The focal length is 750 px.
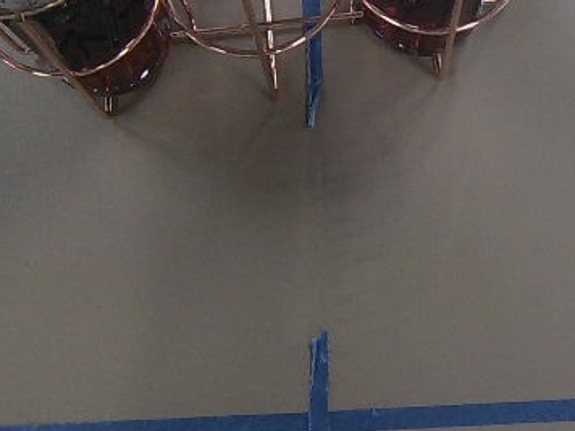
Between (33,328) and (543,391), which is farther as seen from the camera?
(33,328)

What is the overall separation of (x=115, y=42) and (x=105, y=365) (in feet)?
0.501

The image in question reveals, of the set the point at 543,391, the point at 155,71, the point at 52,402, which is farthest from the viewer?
the point at 155,71

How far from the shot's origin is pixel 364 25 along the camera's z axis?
0.403 meters

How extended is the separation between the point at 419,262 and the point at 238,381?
0.340 feet

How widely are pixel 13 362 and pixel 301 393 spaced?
0.139 meters

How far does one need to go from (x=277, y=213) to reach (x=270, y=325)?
0.181 feet

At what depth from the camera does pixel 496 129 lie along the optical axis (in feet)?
1.250

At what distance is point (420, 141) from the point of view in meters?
0.384

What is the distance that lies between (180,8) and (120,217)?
0.392 feet

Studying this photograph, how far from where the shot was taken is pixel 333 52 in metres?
0.401

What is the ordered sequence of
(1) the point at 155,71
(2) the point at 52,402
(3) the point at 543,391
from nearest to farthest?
(3) the point at 543,391 < (2) the point at 52,402 < (1) the point at 155,71

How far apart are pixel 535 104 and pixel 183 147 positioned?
0.186 meters

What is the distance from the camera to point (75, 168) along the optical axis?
0.403 meters

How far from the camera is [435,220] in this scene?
37.4 centimetres

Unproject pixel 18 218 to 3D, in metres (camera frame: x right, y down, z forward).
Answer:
(-0.135, 0.001, 0.400)

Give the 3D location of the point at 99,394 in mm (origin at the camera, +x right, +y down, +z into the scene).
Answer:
(-87, 84, 374)

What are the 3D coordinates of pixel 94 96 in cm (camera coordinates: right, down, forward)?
(-9.8, -6.2, 39.6)

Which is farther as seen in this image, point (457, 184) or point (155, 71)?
point (155, 71)

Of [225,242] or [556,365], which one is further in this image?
[225,242]

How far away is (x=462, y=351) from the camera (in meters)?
0.358

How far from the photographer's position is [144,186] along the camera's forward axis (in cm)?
39.6

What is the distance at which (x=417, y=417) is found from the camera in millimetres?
354
